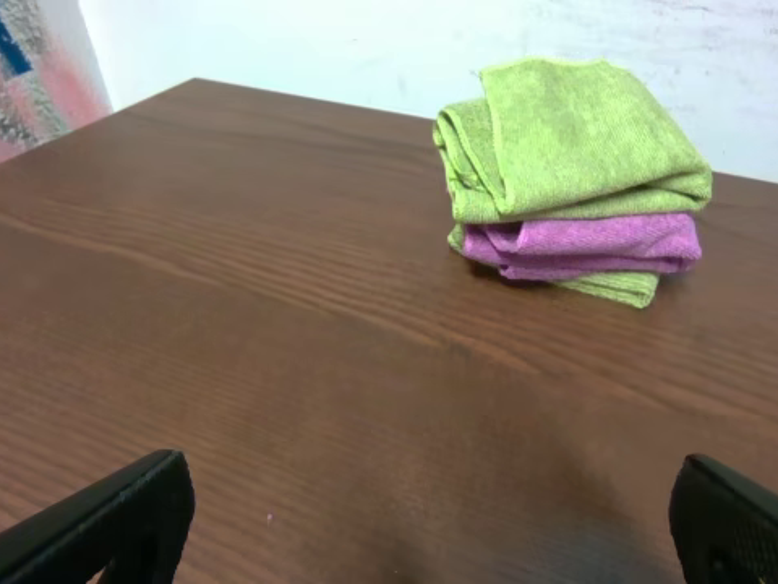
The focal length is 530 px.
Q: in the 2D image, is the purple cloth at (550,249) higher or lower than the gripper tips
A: Higher.
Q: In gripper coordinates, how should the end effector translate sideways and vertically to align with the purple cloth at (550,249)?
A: 7.6 cm to the right and 4.5 cm down.
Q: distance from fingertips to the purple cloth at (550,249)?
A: About 24.6 cm.
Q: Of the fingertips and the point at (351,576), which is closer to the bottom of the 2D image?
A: The point at (351,576).
